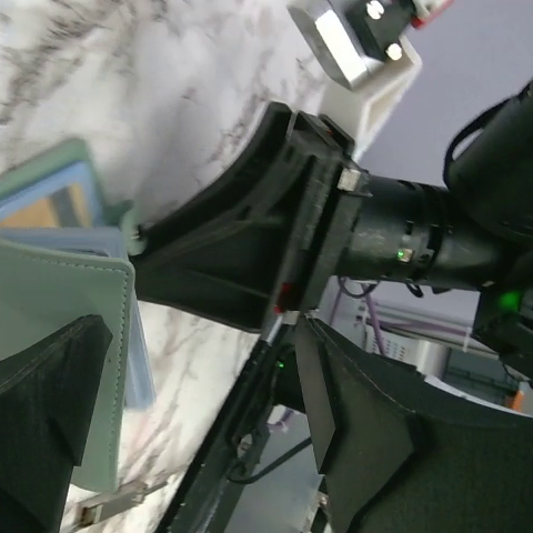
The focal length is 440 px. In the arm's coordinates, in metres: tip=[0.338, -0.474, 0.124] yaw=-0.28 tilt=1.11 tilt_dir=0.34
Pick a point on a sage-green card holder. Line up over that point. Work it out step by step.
Sage-green card holder: at (29, 291)
Spot straight below the gripper: (16, 276)
Error right in the image ≈ -0.027 m (measured parallel to the ground, though from here the point appears right of the landing spot)
Error up in the image ≈ 0.012 m (measured parallel to the ground, though from here the point appears below the landing spot)
Image right, in the arm's axes = (cos(yaw), sin(yaw)) = (cos(-0.28), sin(-0.28)) = (0.961, -0.276)
Image up, in the arm's axes = (-sin(yaw), cos(yaw)) = (0.276, 0.961)
Move = error right × image right + error up × image up = -0.027 × (0.961, -0.276) + 0.012 × (0.276, 0.961) = (-0.023, 0.019) m
New position = tip + move = (0.338, -0.474) + (-0.023, 0.019) = (0.315, -0.455) m
Length of the move = √((-0.023)² + 0.019²) = 0.030 m
Lined up to begin with (within 0.02 m)? 0.030 ≥ 0.02, so no
